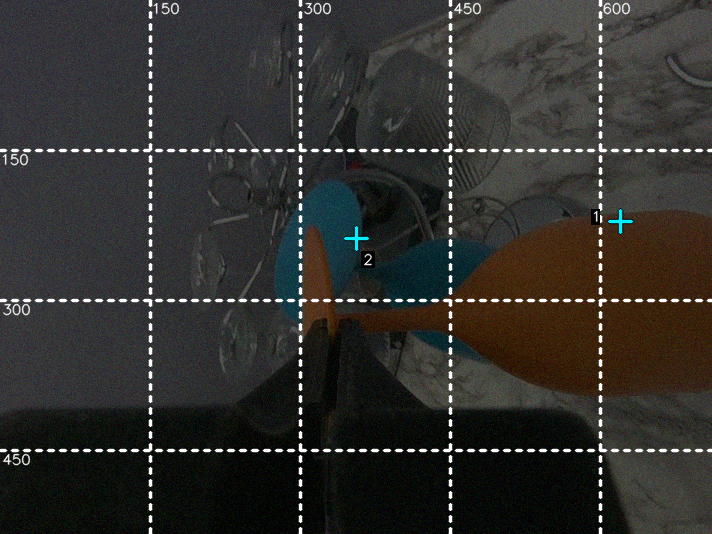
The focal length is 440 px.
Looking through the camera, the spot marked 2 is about 0.198 metres away.
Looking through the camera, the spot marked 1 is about 0.178 metres away.
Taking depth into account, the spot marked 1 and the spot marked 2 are 0.111 metres apart.
